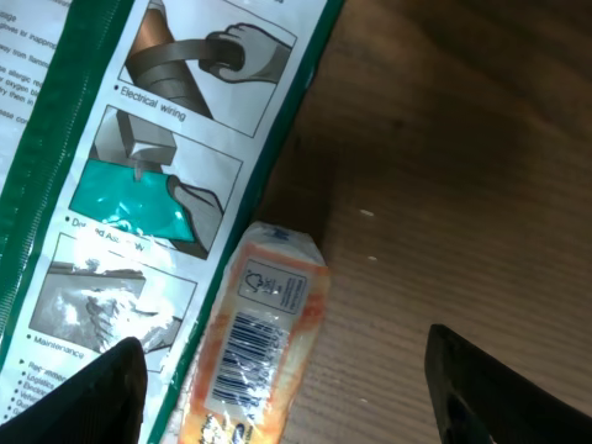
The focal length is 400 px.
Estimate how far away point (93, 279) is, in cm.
14.3
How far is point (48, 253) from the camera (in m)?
0.14
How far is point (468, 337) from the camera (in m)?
0.16
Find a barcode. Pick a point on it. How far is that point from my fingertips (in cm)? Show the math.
Where the fingertips would meet: pixel (274, 367), depth: about 9.5 cm
Barcode: pixel (258, 338), depth: about 10.7 cm
Forward = object depth - fingertip depth = 10.7 - 9.5 = 1.2 cm
Right of the fingertips: about -0.4 cm
Down from the fingertips: about -0.3 cm
Straight-line distance = sqrt(forward^2 + right^2 + down^2) = sqrt(1.2^2 + (-0.4)^2 + (-0.3)^2) = 1.3 cm
